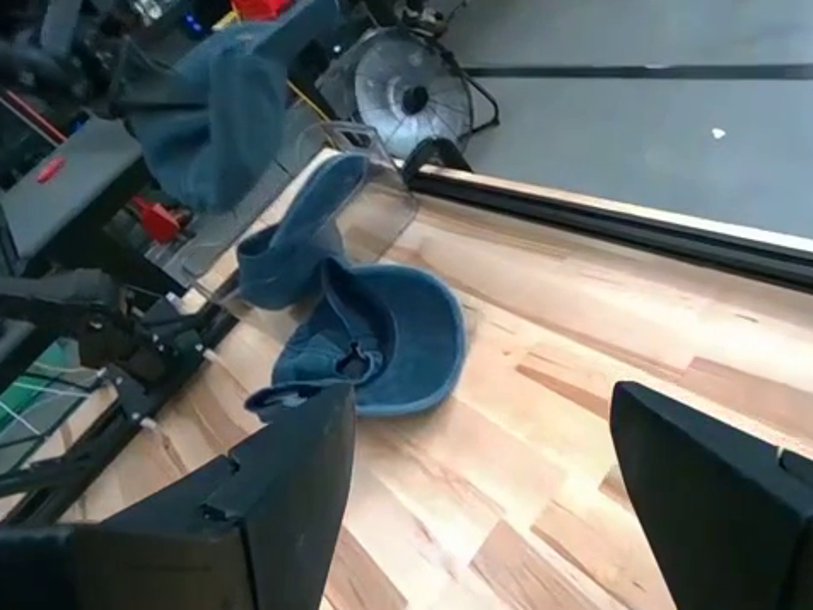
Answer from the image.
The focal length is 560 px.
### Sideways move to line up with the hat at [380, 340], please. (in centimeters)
Left by 7.1 cm

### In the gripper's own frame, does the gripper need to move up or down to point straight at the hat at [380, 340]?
Down

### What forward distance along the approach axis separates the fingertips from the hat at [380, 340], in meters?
0.390 m

